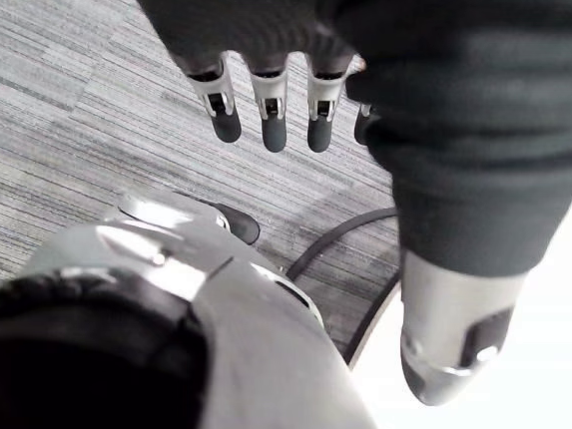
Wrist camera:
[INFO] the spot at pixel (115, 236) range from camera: 169 mm.
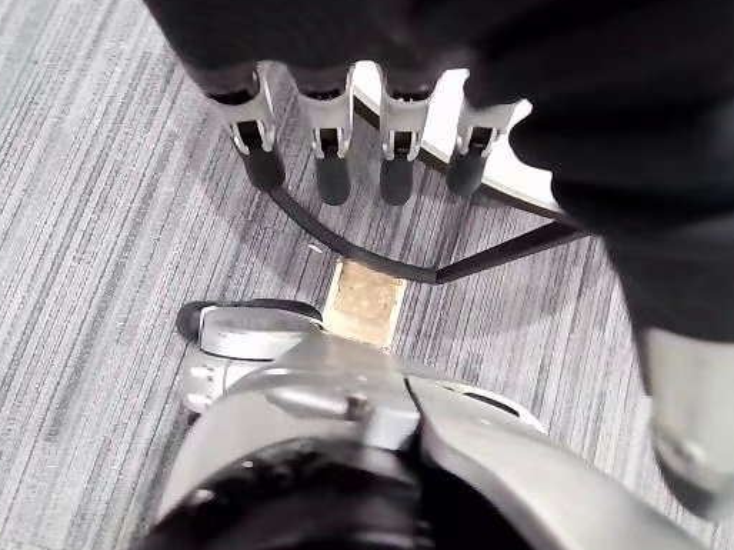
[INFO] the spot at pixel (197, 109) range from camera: 610 mm.
